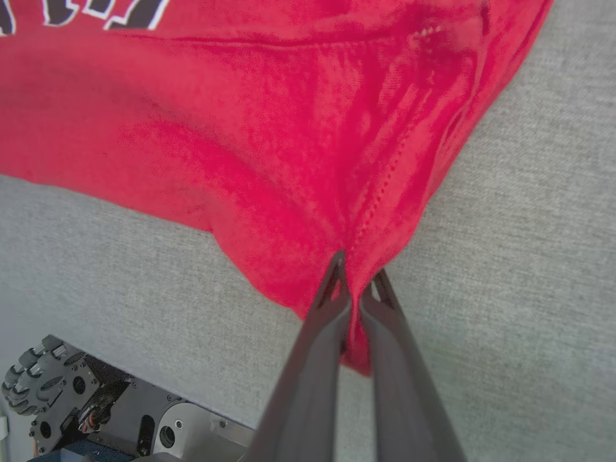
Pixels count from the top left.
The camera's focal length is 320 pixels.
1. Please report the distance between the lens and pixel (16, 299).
0.199 meters
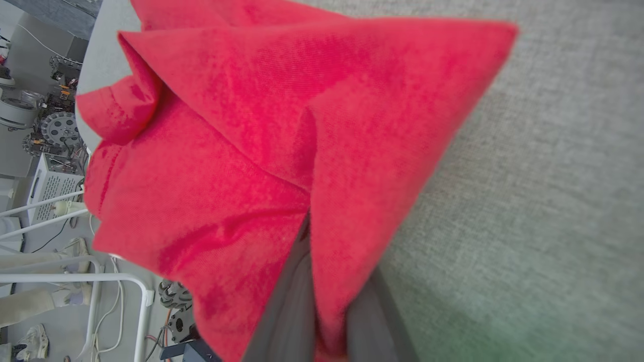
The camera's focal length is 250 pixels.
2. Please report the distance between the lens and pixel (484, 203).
0.068 meters
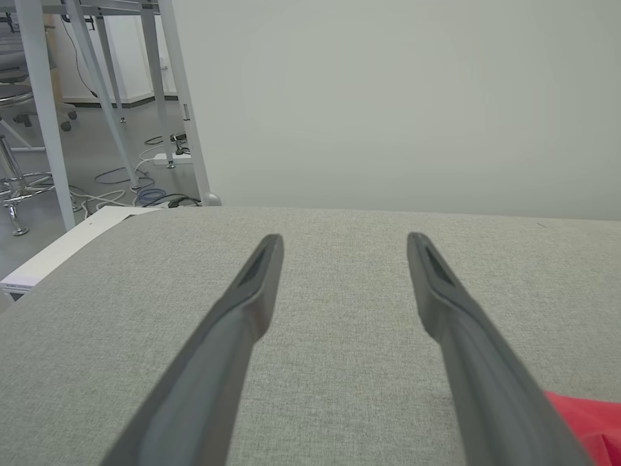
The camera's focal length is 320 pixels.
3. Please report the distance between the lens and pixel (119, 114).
2.694 meters
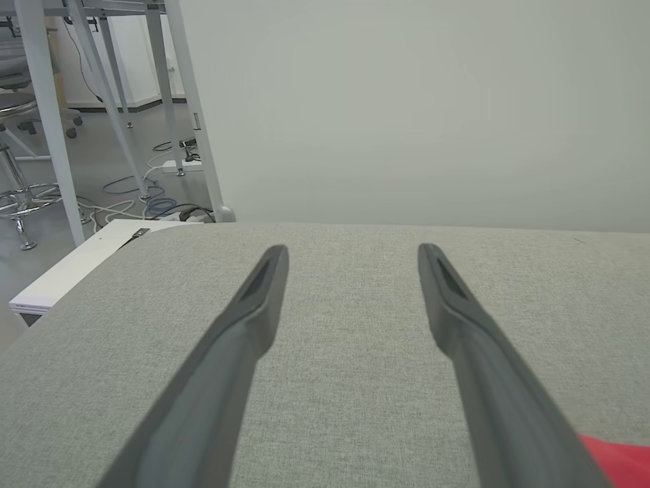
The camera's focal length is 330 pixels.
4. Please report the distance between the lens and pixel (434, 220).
0.708 meters
